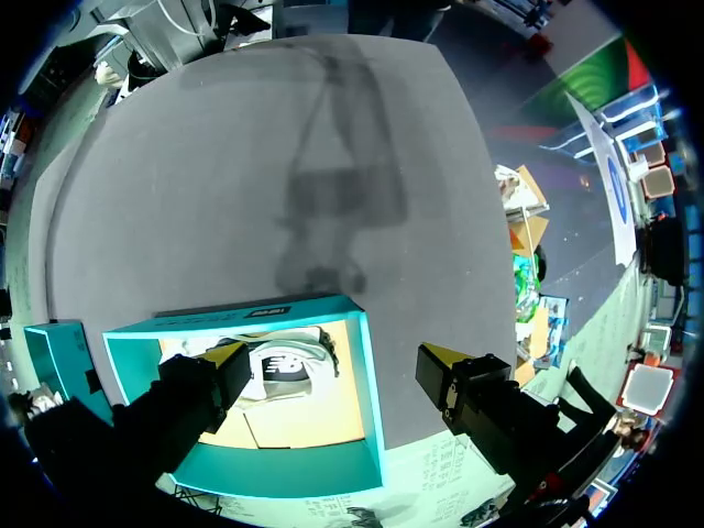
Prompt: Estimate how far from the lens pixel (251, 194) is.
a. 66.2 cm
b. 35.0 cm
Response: b

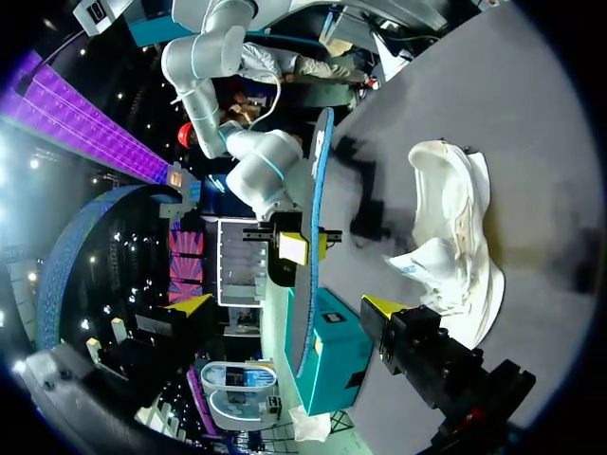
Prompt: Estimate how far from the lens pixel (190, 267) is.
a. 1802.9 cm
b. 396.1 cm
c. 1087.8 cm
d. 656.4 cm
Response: d

